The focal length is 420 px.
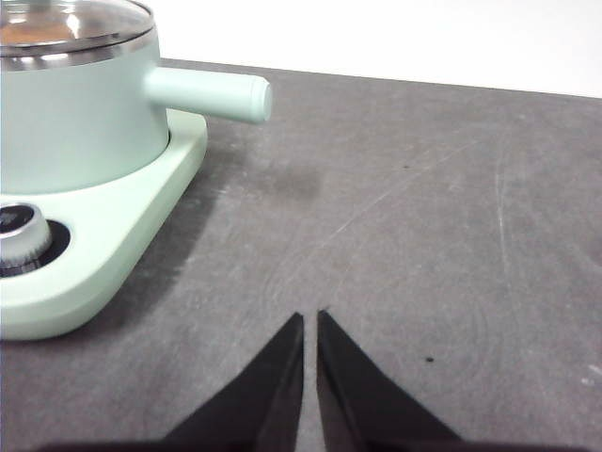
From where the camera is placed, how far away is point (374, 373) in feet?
0.282

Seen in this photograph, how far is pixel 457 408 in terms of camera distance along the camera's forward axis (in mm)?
235

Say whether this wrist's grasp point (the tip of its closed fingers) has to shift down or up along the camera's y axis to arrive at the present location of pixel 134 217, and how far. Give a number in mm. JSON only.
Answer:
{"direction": "up", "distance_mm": 34}

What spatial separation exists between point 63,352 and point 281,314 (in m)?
0.129

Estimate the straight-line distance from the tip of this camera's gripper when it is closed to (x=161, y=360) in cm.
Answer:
15.9

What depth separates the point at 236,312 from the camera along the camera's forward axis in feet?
0.916

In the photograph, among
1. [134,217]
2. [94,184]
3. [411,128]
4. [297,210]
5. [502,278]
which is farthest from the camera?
[411,128]

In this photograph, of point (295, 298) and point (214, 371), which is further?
point (295, 298)

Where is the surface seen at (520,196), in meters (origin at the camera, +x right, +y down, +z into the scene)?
(0.208, -0.028, 0.417)

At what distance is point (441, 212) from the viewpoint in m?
0.387

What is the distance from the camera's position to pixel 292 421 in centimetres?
9.7

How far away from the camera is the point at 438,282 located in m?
0.312

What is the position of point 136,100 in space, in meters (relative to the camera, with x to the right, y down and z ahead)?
(-0.114, -0.083, 0.283)

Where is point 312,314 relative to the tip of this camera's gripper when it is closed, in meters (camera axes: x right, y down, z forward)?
(0.002, 0.030, 0.158)

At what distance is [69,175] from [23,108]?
48 millimetres

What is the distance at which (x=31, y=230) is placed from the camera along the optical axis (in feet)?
0.730

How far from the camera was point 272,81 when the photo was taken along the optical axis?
64.0 centimetres

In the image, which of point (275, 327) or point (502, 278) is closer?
point (275, 327)

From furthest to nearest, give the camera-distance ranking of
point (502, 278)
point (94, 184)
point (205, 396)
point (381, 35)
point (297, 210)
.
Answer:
point (381, 35) → point (297, 210) → point (502, 278) → point (94, 184) → point (205, 396)

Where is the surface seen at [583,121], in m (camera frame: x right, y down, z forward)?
(0.381, -0.144, 0.590)

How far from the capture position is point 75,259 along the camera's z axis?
9.06 inches

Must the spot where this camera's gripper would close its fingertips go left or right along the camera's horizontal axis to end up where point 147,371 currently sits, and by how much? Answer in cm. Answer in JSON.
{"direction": "left", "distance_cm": 9.2}

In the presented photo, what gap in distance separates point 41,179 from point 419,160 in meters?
0.353

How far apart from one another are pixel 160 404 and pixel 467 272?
0.230 meters

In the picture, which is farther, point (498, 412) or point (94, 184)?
point (94, 184)

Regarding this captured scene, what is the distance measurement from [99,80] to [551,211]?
0.389 m

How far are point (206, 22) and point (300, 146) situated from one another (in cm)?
33.9
